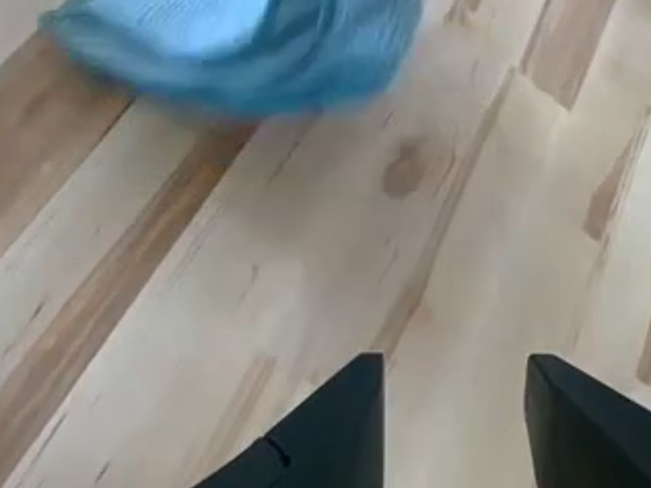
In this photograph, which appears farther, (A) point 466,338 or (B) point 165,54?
(A) point 466,338

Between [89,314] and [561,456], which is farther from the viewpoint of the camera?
[89,314]

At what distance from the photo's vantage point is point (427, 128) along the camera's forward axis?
12.82 inches

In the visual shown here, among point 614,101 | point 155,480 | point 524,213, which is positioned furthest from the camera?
point 614,101

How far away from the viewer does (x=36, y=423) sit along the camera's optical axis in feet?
0.746

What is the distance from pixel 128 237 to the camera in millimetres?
258

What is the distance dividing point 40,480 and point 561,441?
7.49 inches

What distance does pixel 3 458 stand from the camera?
22.1 cm

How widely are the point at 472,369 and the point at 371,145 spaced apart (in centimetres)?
11.2

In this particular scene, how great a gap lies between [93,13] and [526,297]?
0.220 m

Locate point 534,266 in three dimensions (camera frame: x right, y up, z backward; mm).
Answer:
(104, -11, -321)

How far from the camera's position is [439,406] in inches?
10.94

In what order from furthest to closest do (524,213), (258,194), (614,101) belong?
(614,101) > (524,213) > (258,194)

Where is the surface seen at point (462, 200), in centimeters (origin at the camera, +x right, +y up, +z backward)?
(6.7, 2.1, -31.9)

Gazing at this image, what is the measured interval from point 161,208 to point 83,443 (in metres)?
0.090

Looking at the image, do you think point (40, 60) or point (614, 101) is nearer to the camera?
point (40, 60)

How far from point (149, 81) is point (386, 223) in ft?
0.371

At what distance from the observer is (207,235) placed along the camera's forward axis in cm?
26.9

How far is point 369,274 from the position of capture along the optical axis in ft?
0.944

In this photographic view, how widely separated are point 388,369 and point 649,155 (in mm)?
222

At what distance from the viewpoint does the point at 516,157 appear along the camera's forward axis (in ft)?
1.116

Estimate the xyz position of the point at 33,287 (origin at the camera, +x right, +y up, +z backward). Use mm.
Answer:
(-99, -15, -242)

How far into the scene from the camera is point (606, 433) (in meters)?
0.072
